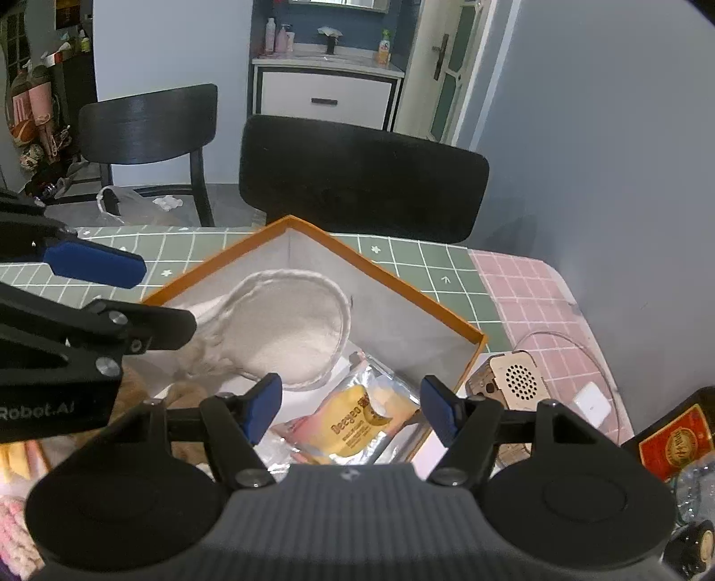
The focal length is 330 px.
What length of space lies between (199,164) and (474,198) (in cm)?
69.2

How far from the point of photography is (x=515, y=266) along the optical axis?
1.668ft

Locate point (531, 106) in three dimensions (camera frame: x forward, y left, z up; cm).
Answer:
(56.8, -39.2, 42.7)

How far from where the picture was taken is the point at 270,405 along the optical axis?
0.120 m

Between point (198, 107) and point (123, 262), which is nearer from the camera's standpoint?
point (123, 262)

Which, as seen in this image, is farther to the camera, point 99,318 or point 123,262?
point 123,262

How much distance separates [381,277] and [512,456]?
8.33 inches

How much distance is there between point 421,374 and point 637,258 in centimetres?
36.4

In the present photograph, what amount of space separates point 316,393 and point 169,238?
30.9cm

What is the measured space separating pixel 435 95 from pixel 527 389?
1505 millimetres

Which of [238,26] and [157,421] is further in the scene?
[238,26]

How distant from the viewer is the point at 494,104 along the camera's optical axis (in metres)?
0.713

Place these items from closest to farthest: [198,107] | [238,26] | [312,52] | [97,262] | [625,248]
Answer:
[97,262], [625,248], [198,107], [238,26], [312,52]

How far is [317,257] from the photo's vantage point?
0.318m

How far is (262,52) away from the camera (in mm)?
1447

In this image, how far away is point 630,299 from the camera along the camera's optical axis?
1.175 ft

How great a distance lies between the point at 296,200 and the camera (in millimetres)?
549

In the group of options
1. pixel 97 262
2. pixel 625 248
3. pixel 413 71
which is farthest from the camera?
pixel 413 71

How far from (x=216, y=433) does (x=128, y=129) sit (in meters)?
0.882

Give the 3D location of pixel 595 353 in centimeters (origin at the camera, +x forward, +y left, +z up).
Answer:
(40.6, -36.7, -7.9)

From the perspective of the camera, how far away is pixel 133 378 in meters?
0.212

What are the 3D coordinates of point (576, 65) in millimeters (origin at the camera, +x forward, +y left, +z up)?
(400, -418, 440)

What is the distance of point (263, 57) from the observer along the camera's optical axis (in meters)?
1.365
